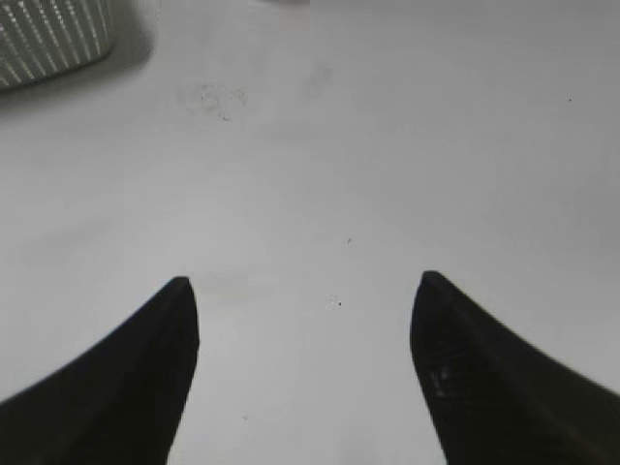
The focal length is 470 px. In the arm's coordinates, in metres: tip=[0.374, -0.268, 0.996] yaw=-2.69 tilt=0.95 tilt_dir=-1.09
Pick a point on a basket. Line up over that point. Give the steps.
Basket: at (53, 40)
Where the gripper would land: (315, 420)
Error right in the image: about -0.212 m
Error up in the image: about 0.294 m
Image right, in the arm's axes = (cos(yaw), sin(yaw)) = (cos(-2.69), sin(-2.69)) = (-0.900, -0.436)
Image up, in the arm's axes = (-sin(yaw), cos(yaw)) = (0.436, -0.900)
Move = error right * image right + error up * image up = -0.212 * (-0.900, -0.436) + 0.294 * (0.436, -0.900) = (0.319, -0.172) m
New position = tip + move = (0.374, -0.268) + (0.319, -0.172) = (0.693, -0.440) m
Length of the move = sqrt(0.319^2 + (-0.172)^2) = 0.362 m
Lined up to begin with (within 0.02 m)? 0.362 >= 0.02, so no
